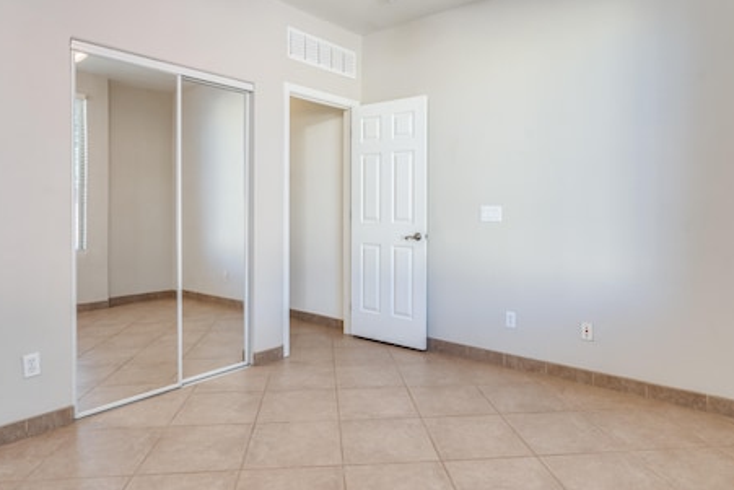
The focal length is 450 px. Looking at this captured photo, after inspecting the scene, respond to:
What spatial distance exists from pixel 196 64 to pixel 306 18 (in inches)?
46.9

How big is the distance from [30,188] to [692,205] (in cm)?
380

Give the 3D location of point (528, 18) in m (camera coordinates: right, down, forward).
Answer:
(1.22, -1.72, 3.26)

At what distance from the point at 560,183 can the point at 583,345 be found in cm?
116

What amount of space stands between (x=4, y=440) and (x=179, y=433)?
2.78ft

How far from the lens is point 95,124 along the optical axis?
2650 millimetres

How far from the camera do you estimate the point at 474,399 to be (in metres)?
2.95

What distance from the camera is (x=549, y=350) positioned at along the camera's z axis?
3.37 meters

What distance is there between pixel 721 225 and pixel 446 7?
2.54 metres

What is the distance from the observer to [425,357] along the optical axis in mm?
3803

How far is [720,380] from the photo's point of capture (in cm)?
273

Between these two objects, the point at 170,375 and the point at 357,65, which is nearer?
the point at 170,375

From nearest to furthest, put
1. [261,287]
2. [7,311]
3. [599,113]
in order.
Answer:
1. [7,311]
2. [599,113]
3. [261,287]

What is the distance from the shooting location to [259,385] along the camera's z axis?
3.17 m

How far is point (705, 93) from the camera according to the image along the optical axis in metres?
2.62

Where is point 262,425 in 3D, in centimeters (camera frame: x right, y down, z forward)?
(-58, 100, 259)

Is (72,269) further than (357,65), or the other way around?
(357,65)

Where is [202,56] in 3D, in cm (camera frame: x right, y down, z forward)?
(-115, -133, 304)

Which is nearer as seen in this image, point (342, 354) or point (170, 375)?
point (170, 375)

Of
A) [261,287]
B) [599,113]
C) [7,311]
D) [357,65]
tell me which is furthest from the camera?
[357,65]

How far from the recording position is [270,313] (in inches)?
143

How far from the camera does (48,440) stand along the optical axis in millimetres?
2413

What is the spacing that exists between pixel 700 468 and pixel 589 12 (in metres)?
2.78
